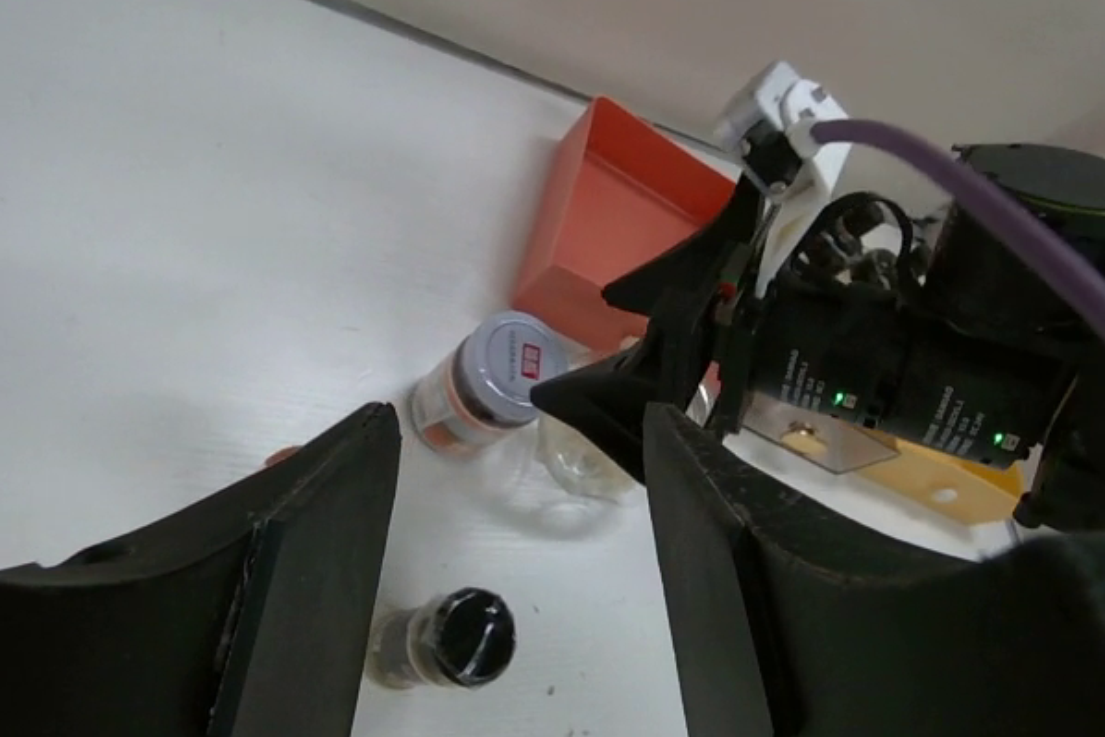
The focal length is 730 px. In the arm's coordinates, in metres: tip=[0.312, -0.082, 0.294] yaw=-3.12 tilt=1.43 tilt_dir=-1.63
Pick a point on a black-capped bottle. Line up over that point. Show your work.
Black-capped bottle: at (453, 638)
Going straight down, the gripper lands at: (258, 611)
Gap right in the picture ≈ 0.065 m
Gap up in the picture ≈ -0.019 m
Picture right, in the arm's axes = (cos(yaw), sin(yaw)) = (cos(-3.12), sin(-3.12)) = (-1.000, -0.022)
Picture up, in the arm's axes = (-sin(yaw), cos(yaw)) = (0.022, -1.000)
Move = gap right * picture right + gap up * picture up = 0.065 * (-1.000, -0.022) + (-0.019) * (0.022, -1.000) = (-0.065, 0.018) m
Target = tip + move = (0.312, -0.082) + (-0.065, 0.018) = (0.247, -0.064) m
Distance to move = sqrt((-0.065)^2 + 0.018^2) = 0.067 m
Lined up before the move (within 0.02 m)? 0.067 >= 0.02, so no
